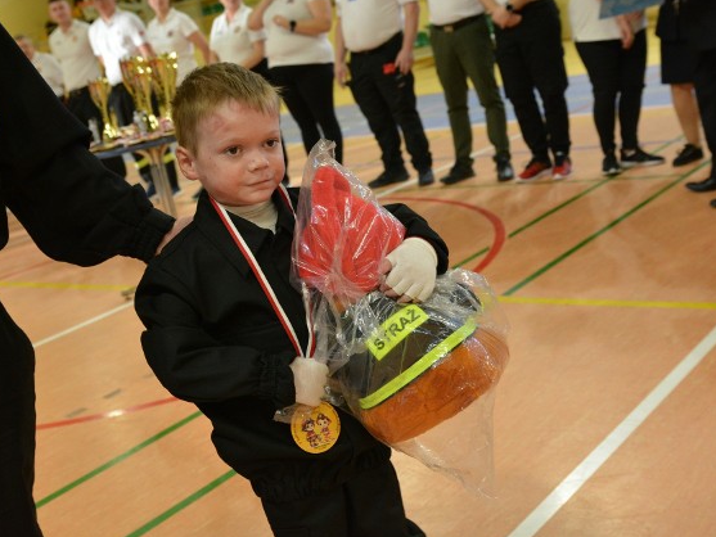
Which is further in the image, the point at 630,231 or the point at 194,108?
the point at 630,231

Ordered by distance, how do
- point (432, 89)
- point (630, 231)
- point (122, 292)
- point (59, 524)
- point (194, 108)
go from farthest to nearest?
point (432, 89), point (122, 292), point (630, 231), point (59, 524), point (194, 108)

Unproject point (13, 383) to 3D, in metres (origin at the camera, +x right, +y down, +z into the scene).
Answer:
(-0.58, 0.19, 1.48)

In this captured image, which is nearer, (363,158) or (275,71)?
(275,71)

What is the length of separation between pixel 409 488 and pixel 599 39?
3752mm

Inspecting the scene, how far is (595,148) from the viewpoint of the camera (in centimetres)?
697

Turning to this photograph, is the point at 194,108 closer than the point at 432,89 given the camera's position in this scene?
Yes

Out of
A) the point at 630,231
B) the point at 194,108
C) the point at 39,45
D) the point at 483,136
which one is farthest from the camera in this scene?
the point at 39,45

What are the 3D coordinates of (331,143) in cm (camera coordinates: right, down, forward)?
(-5, -25, 175)

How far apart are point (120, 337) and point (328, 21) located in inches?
124

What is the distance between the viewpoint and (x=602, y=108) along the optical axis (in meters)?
5.63

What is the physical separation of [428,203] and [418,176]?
0.85 metres

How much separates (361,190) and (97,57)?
7.03 m

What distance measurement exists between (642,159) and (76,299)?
3.82 metres

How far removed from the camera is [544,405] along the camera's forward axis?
9.50 feet

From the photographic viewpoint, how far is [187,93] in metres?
1.65

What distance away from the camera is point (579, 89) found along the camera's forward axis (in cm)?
1076

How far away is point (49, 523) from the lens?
277cm

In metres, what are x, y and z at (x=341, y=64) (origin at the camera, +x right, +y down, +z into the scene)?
(-0.14, -1.65, 7.14)

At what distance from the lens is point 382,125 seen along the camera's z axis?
687 cm

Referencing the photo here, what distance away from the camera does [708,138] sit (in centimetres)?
488

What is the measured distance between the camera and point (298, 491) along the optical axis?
5.44 feet

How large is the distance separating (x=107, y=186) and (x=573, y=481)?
1496 mm
